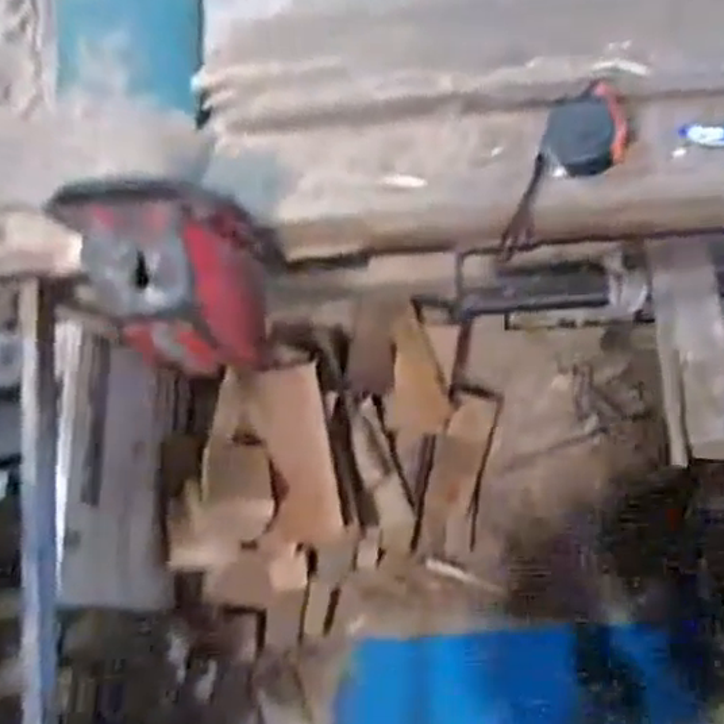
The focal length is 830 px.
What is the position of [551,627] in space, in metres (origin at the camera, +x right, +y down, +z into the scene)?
(0.315, 0.443, 1.315)

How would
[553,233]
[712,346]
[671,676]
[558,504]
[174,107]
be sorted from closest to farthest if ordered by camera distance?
[712,346] → [553,233] → [174,107] → [671,676] → [558,504]

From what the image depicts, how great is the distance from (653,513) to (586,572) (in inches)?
5.80

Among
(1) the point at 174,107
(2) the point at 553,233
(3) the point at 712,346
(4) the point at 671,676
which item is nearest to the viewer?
(3) the point at 712,346

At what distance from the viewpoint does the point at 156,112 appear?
84.9 centimetres

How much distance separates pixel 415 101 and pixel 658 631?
3.078 ft

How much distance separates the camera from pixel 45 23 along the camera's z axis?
2.984 feet

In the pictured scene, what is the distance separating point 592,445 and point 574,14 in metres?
0.75

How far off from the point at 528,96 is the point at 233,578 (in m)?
0.84

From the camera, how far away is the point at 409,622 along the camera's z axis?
1.34m

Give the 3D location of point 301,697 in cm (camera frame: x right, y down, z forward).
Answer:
(-9.0, 53.1, 130.7)

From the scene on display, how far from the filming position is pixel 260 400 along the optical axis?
133.4 cm

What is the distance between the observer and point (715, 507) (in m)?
1.23

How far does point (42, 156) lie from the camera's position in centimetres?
88.2

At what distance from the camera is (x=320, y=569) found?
1307 mm

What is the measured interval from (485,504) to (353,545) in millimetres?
231

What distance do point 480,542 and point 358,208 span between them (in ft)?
2.49

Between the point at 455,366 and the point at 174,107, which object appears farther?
the point at 455,366

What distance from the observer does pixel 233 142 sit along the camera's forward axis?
0.77 meters

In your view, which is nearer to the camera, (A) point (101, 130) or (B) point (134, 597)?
(A) point (101, 130)

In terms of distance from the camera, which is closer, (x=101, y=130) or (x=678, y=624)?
(x=101, y=130)

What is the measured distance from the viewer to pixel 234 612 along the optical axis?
1290mm

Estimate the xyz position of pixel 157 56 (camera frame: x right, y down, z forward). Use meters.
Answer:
(-0.185, -0.286, 0.855)
